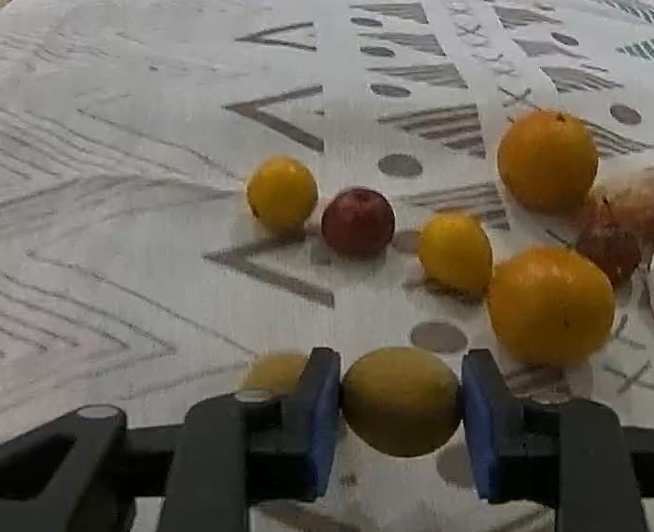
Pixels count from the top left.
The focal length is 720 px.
Can you estimate how far pixel (292,18) is from pixel (275,349)? Measure in inches. Round it. Answer in JSON.
=> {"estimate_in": 9}
Please tell me the depth of pixel (11,33) as seen from the camera. Measure in inches. Round it. Answer in JSON.
=> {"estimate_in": 13}
For this image, is pixel (254,282) less than 7 inches away from the camera? Answer in JSON.
=> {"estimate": false}
How far from the camera would you say pixel (252,183) is? Measure in inches. Round it. Answer in JSON.
=> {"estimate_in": 10}
What's the depth of pixel (292,18) in this frame? Measure in inches. Round it. Answer in JSON.
=> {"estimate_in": 15}
Pixel (275,349): more than 20 inches from the lens or not? Answer in JSON.
=> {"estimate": false}
Say how far pixel (11,33) is from pixel (252,183). Measure in inches. Round it. Answer in JSON.
=> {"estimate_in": 8}
